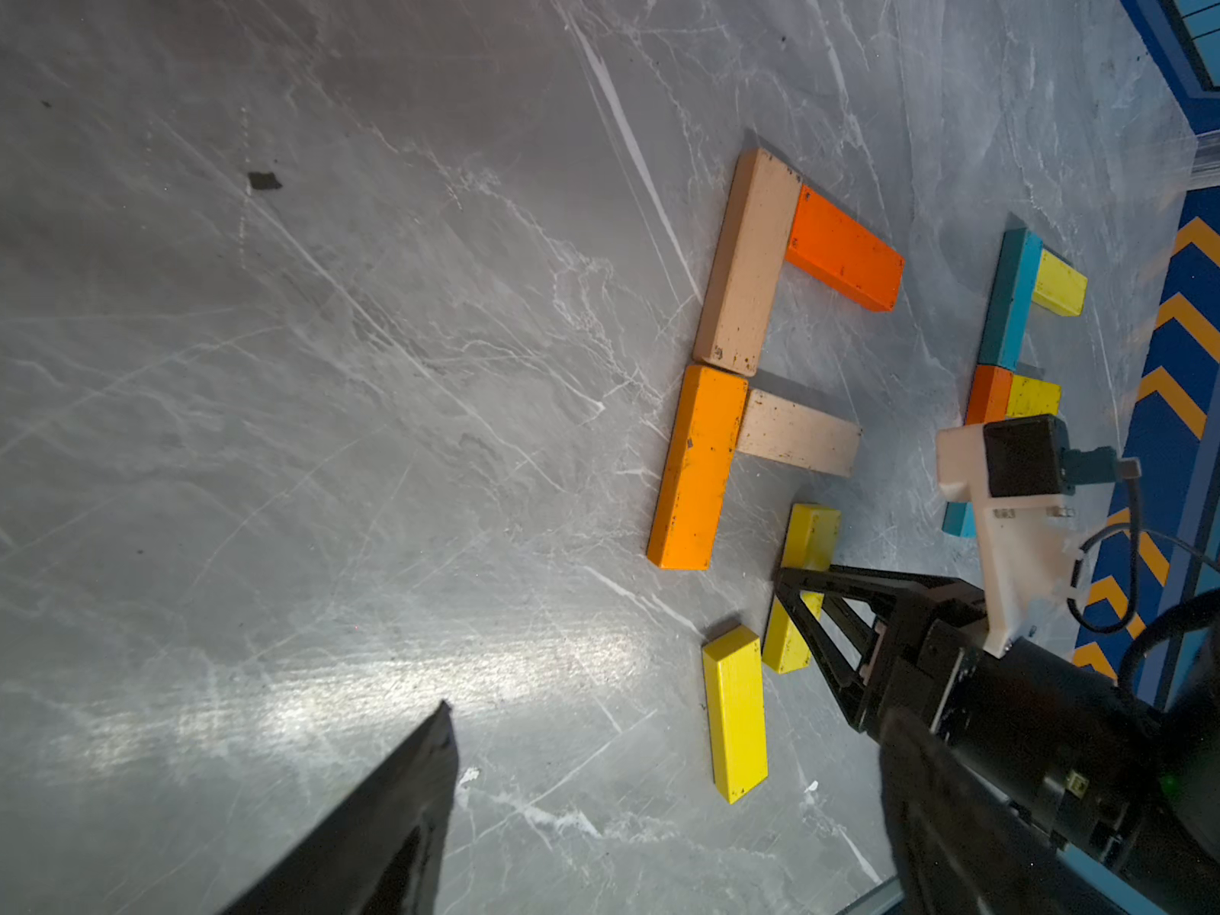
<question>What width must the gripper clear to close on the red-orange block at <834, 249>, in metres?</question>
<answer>Close to 0.035 metres.</answer>
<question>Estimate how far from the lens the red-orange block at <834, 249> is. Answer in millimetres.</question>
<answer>Roughly 256 millimetres.</answer>
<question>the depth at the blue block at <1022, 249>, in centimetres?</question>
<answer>The camera is 36.0 centimetres from the blue block at <1022, 249>.</answer>
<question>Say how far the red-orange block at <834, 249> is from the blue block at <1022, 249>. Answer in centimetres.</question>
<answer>My estimate is 19.9 centimetres.</answer>
